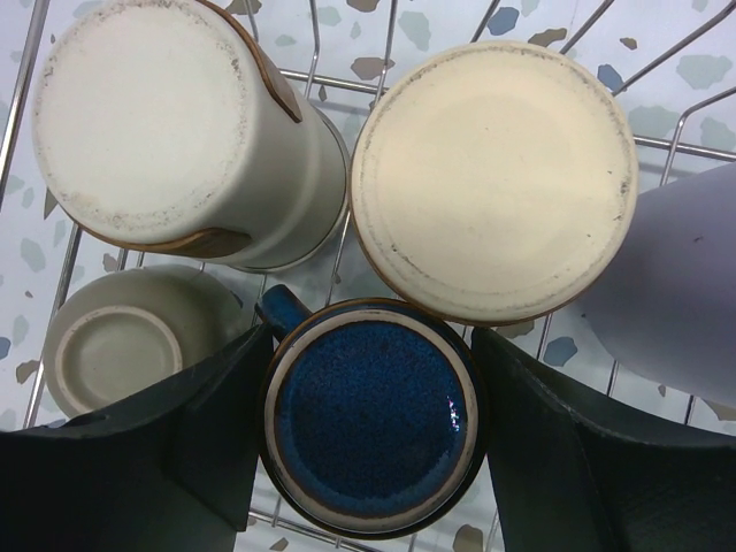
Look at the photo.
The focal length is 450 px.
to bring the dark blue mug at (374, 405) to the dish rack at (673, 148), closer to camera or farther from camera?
farther

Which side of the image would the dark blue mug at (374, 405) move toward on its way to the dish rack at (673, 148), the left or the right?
right

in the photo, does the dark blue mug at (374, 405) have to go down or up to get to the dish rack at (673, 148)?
up

